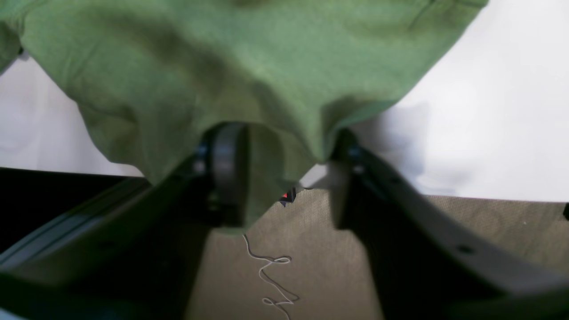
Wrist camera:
Estimate how far from the lens the spot at (546, 109) is. Measure in inches. Roughly is fine.
Close to 4 inches.
What's the depth to the spot at (480, 141) in inches? Roughly is fine.
Roughly 4 inches from the viewpoint.
Estimate how far from the lens the spot at (3, 55) is. Measure in inches. Roughly is fine.
Estimated at 5 inches.
